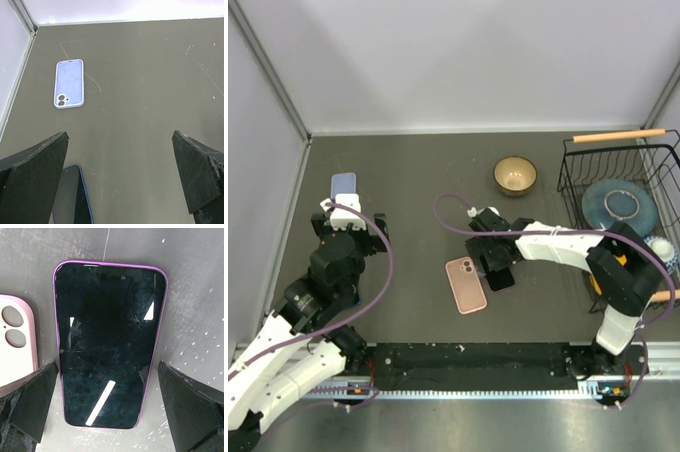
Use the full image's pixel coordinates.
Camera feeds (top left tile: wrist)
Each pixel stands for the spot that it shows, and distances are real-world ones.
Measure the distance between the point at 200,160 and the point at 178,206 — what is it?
0.971ft

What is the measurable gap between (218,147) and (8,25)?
0.647 m

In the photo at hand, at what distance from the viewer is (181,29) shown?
0.559 metres

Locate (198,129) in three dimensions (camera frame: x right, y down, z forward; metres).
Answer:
(0.194, 0.039, 0.402)

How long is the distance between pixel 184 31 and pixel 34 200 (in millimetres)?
604

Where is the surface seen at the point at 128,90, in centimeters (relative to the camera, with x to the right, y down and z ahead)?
(4.3, -5.5, 47.1)

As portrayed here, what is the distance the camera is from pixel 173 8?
578 millimetres

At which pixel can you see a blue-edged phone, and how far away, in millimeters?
(76, 196), 358 millimeters

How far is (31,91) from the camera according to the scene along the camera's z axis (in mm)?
504

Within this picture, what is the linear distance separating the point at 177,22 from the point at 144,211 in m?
0.551

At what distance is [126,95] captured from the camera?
465mm

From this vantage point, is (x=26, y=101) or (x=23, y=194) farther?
(x=26, y=101)

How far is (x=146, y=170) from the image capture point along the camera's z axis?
1.224ft

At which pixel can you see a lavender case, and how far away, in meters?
(69,84), 0.497 meters

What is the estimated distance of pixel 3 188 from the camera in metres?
0.071

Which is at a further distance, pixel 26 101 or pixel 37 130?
pixel 26 101

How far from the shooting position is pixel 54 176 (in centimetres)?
12.1

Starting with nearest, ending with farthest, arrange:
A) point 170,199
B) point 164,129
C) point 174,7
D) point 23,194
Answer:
point 23,194
point 170,199
point 164,129
point 174,7

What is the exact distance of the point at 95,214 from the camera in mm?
347
